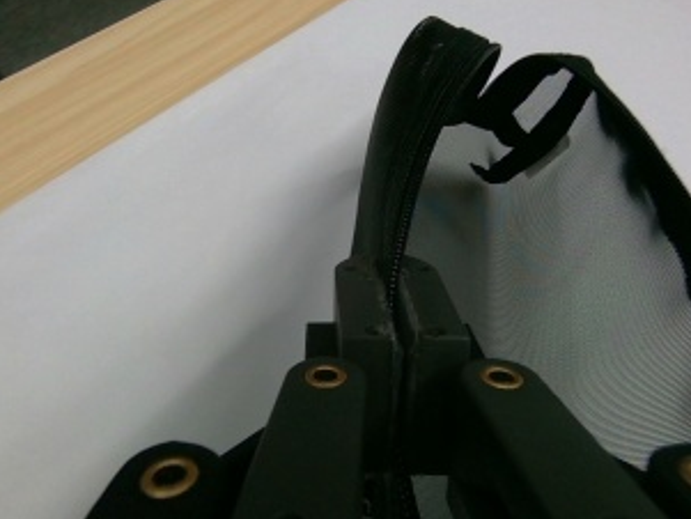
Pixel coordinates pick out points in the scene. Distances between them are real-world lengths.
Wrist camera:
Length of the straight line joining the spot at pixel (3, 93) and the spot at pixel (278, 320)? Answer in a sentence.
They're about 0.221 m apart.
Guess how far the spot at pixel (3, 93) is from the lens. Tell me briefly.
Depth: 0.274 m.
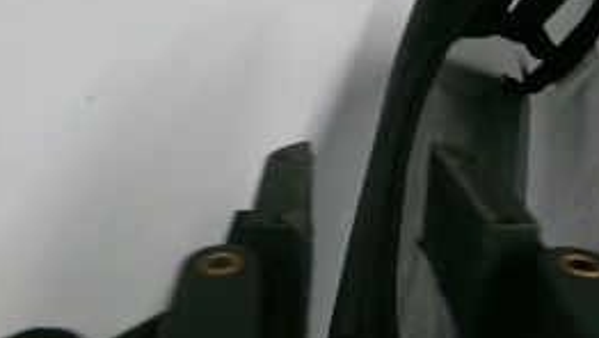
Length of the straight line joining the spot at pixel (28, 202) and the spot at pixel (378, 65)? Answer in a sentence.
They're about 0.144 m apart.
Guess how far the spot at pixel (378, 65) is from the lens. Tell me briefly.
Depth: 0.214 m.
